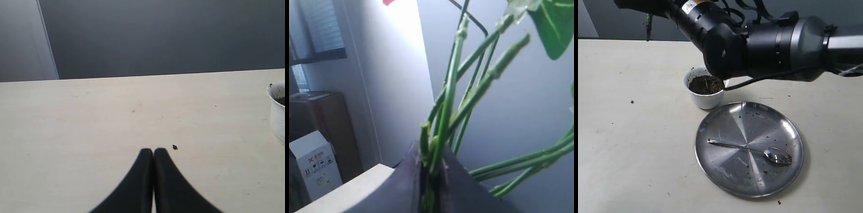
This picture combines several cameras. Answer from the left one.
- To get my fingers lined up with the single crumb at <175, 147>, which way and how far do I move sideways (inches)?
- 1.7 inches to the right
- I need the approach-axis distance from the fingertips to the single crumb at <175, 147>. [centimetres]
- 26.9 centimetres
